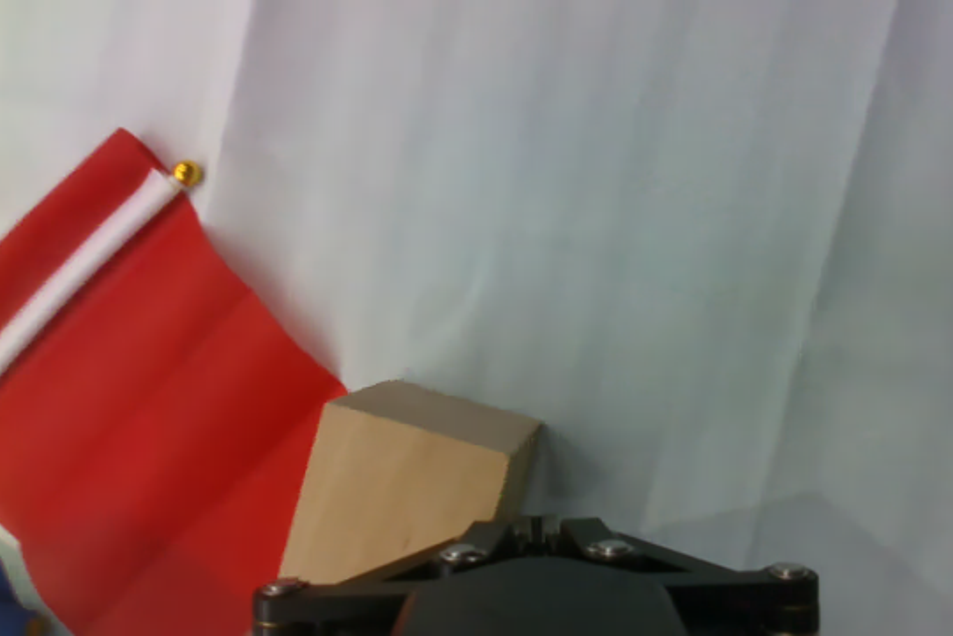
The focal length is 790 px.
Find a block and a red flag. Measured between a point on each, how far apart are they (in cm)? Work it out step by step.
Block: pixel (405, 484), depth ≈ 21.3 cm
Red flag: pixel (140, 407), depth ≈ 29.8 cm
Offset in the image plane ≈ 11.4 cm
Depth offset = 29.8 - 21.3 = 8.5 cm
Distance = √(offset in the image plane² + depth offset²) = √(11.4² + 8.5²) = 14.2 cm
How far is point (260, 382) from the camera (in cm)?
29.5
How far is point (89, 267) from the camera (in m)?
0.30
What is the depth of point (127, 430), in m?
0.30
